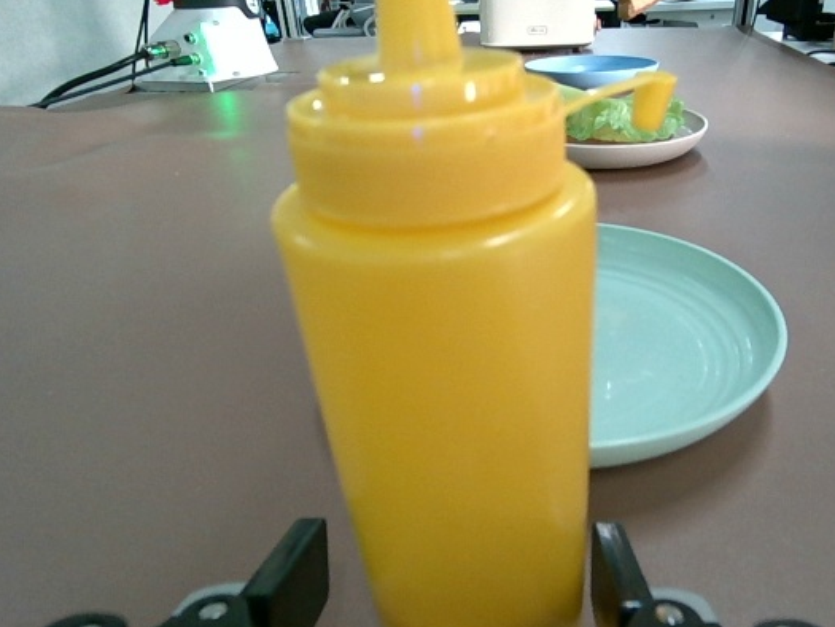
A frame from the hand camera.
how far forward along the approach axis is the mint-green plate at (687, 328) relative to the finger tips
No need to be exact. Tell me briefly. -> Estimated 14cm.
What's the sideways correction so the jaws line up with the mint-green plate at (687, 328)? No need to be exact. Tell me briefly. -> Roughly 10cm to the right for the mint-green plate at (687, 328).
Tell me the distance from the viewpoint to the yellow squeeze bottle at (433, 225). No need to be exact. Tell me briefly. -> Depth: 7cm.
How much up-down offset separates the mint-green plate at (687, 328) from the TCP's approach line in the tool frame? No need to be exact. Tell me briefly. -> Just 4cm up.
